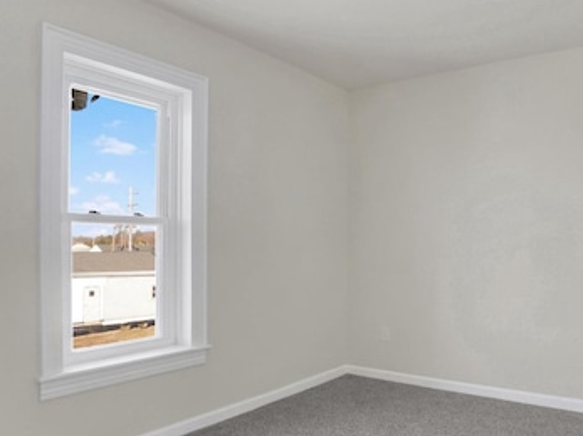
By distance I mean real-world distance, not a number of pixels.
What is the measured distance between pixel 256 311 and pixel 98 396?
124 cm

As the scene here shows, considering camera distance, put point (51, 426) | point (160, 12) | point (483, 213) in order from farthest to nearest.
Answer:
point (483, 213), point (160, 12), point (51, 426)

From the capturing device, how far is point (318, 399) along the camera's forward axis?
13.4ft

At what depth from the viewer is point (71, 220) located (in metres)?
3.11

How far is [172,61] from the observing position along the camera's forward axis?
11.4 feet

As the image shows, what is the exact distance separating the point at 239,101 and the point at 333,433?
2.34m

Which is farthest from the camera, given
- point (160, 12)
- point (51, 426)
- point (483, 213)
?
point (483, 213)

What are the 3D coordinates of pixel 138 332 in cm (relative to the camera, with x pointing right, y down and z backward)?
(-92, 71, -349)

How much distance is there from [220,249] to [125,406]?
1.12m

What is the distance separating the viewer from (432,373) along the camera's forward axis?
4.29 metres

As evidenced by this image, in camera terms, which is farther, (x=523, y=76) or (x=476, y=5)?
(x=523, y=76)

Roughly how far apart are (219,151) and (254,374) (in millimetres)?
1622

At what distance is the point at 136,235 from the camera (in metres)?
3.50

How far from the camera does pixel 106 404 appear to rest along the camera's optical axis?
10.2 feet

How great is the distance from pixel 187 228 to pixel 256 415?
138 cm

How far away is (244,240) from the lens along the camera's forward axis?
3935 mm

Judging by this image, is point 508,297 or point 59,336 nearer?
point 59,336

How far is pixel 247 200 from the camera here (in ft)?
13.0

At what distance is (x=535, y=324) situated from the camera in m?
3.71

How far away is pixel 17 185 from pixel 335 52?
2262mm

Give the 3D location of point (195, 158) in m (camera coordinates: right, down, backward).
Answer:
(-0.59, -0.38, -3.60)

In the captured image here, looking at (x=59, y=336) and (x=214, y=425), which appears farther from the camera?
(x=214, y=425)

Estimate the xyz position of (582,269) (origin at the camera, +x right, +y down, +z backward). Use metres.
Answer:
(2.05, 0.36, -3.50)
